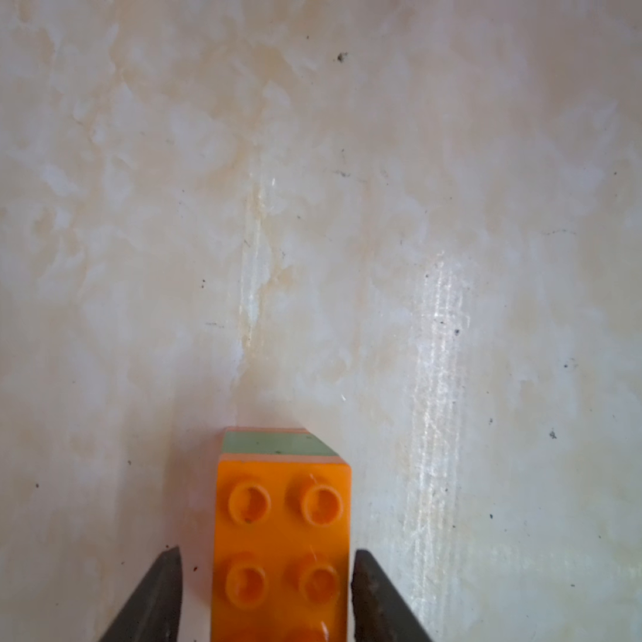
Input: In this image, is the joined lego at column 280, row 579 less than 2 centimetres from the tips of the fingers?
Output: yes
